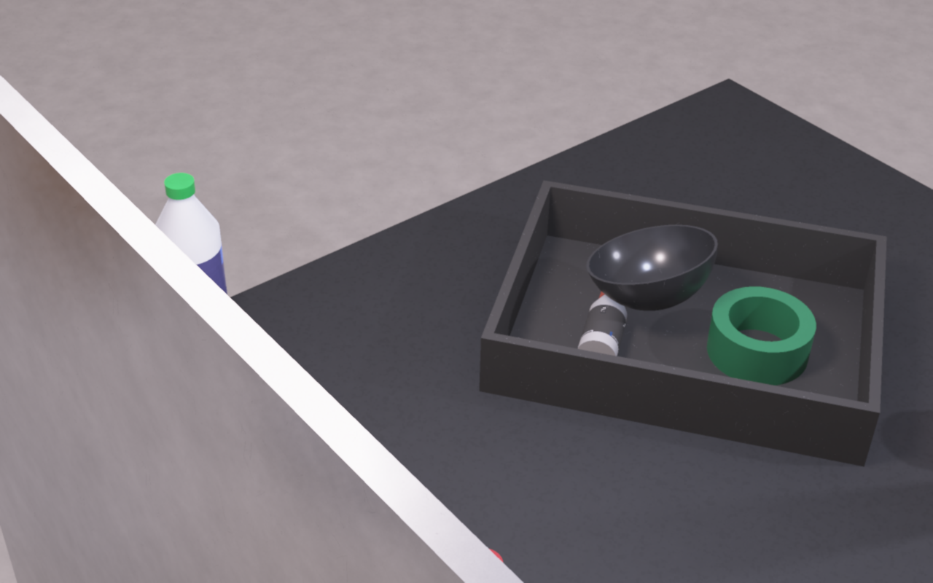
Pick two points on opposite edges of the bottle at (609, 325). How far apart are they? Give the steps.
True size ≈ 4.1 cm
Edges: (586, 319), (623, 329)
Size in the image = sqrt((623 - 586)^2 + (329 - 319)^2) = 38 px
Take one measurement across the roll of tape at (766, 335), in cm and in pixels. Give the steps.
True size ≈ 10.7 cm
Edges: (710, 325), (811, 344)
Size in the image = sqrt((811 - 710)^2 + (344 - 325)^2) = 103 px
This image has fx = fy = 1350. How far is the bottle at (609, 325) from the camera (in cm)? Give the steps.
Depth = focal length * true size / size in the image = 1350 * 4.1 / 38 = 145.7 cm
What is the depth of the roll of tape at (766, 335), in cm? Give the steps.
Depth = focal length * true size / size in the image = 1350 * 10.7 / 103 = 140.2 cm
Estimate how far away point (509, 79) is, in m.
3.681
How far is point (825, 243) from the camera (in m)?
1.548
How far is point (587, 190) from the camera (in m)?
1.595
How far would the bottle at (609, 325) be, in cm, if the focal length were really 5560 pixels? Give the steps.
Depth = focal length * true size / size in the image = 5560 * 4.1 / 38 = 599.9 cm
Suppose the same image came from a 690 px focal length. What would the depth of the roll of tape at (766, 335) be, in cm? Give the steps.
Depth = focal length * true size / size in the image = 690 * 10.7 / 103 = 71.7 cm
